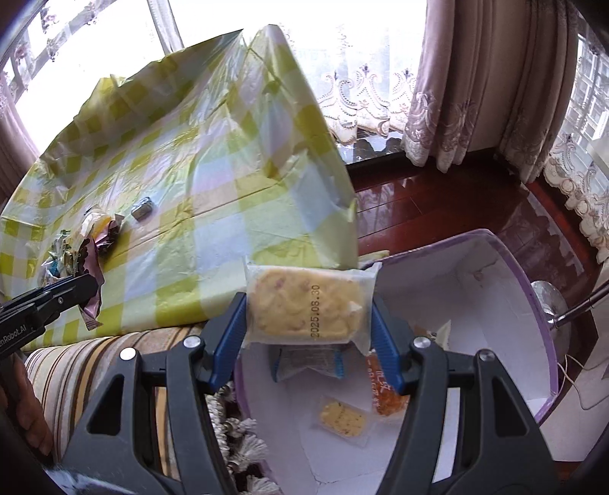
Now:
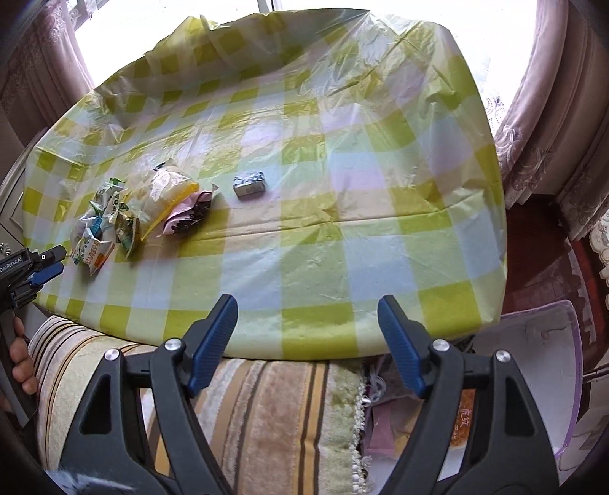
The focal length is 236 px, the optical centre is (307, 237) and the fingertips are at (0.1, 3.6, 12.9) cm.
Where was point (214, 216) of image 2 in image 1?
[123, 238]
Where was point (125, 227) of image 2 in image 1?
[70, 261]
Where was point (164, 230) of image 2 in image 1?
[92, 256]
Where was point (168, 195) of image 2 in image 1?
[91, 229]
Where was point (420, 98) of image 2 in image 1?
[259, 95]
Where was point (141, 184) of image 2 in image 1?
[77, 228]
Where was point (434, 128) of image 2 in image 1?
[268, 116]
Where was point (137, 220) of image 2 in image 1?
[75, 253]
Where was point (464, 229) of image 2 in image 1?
[297, 189]
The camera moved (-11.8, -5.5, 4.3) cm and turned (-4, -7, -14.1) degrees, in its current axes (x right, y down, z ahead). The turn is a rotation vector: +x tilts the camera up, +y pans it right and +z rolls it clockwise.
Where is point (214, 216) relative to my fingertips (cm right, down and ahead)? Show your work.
Match in image 1: (123, 238)
Lens distortion: too large to triangulate
Estimated depth ≈ 24.0 cm
Right of the camera ≈ -10.1 cm
Down from the camera ≈ -2.2 cm
Offset = (right, down, depth) − fingertips = (-10.1, -2.2, 24.0) − (0.1, 3.6, 12.9) = (-10.2, -5.8, 11.1) cm
Would the fingertips close on that exact spot? no
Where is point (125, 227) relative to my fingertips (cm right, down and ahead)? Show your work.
Match in image 1: (70, 261)
Lens distortion: too large to triangulate
Estimated depth ≈ 21.7 cm
Right of the camera ≈ -21.6 cm
Down from the camera ≈ -1.2 cm
Offset = (right, down, depth) − fingertips = (-21.6, -1.2, 21.7) − (0.1, 3.6, 12.9) = (-21.7, -4.8, 8.8) cm
Would the fingertips close on that exact spot? no
